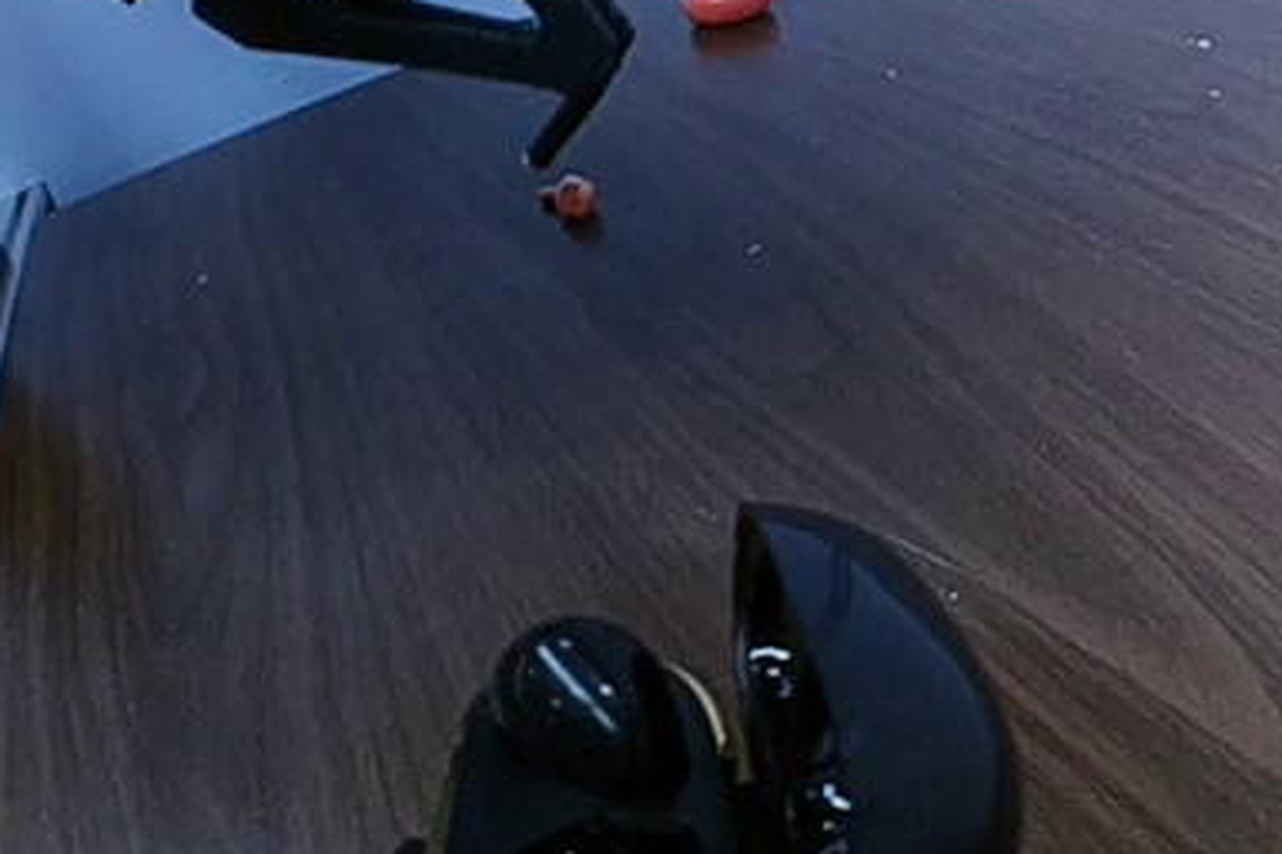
Q: If a printed copy of the photo were rotated by 180 degrees once, where would the glossy black lid be, right or left?
A: left
Q: To put the glossy black lid dead centre, is aiming the camera a bit more to the right the correct fix?
A: yes
